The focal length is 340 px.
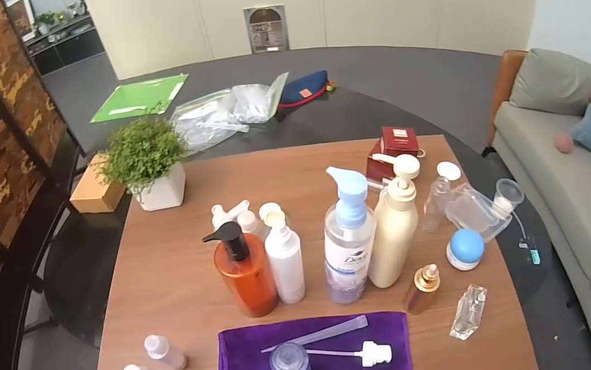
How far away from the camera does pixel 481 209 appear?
587 millimetres

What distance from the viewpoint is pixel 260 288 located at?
45.7 centimetres

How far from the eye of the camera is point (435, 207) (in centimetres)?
58.4

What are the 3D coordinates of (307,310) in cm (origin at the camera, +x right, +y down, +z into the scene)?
(1.9, 19.1, 50.1)

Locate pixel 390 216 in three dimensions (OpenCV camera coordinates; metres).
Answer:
(0.115, 0.036, 0.406)

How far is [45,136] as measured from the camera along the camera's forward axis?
53.18 inches

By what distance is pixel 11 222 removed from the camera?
3.498 ft

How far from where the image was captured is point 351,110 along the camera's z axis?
35.08 inches

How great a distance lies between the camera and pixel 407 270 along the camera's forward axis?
1.752 feet

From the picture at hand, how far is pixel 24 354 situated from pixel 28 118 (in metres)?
1.047

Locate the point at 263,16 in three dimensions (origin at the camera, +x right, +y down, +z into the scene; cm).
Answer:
(-19.5, -113.7, 209.3)

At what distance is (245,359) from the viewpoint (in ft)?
1.478

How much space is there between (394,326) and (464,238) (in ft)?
0.609

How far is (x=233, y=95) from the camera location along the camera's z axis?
3.064ft
